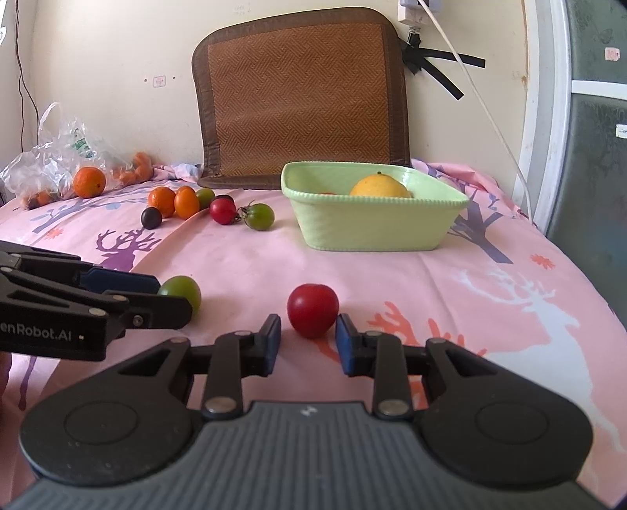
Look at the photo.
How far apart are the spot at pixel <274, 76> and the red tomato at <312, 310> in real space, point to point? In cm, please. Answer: 47.4
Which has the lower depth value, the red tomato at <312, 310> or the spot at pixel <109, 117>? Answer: red tomato at <312, 310>
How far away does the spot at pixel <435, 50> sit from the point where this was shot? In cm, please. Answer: 40.0
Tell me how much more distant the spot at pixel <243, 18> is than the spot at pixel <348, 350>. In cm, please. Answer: 31.5
